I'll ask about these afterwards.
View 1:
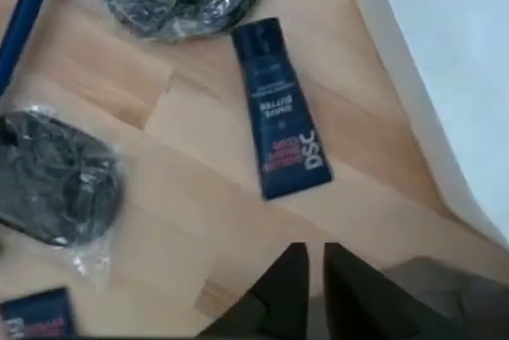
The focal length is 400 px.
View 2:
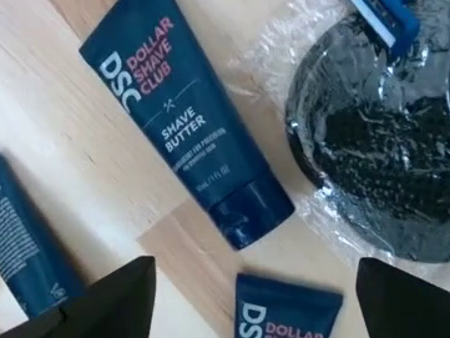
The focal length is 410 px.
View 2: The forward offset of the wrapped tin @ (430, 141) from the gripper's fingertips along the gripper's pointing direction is 2.6cm.
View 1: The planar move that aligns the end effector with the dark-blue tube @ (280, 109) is 0.9cm left and 1.8cm up.
